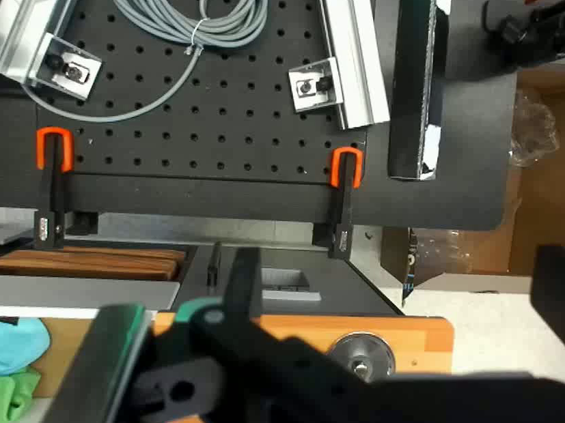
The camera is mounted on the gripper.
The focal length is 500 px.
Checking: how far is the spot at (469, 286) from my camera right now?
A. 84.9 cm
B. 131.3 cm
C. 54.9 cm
A
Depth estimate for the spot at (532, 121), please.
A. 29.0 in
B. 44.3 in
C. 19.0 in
B
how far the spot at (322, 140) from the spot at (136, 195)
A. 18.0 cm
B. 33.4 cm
A
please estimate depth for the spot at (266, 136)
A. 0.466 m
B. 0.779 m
A
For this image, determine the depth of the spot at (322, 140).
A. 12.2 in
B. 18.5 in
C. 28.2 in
B
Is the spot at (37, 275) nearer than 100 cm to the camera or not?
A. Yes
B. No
A
